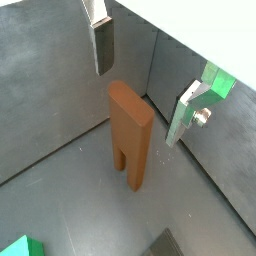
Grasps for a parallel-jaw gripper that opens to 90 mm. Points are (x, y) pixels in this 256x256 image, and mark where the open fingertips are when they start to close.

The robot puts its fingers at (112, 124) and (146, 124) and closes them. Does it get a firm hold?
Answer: No

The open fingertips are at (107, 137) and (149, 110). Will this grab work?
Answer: Yes

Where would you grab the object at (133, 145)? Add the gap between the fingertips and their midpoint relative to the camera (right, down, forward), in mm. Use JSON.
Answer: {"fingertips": [[95, 123], [163, 125]], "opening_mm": 88, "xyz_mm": [6, -4, 205]}

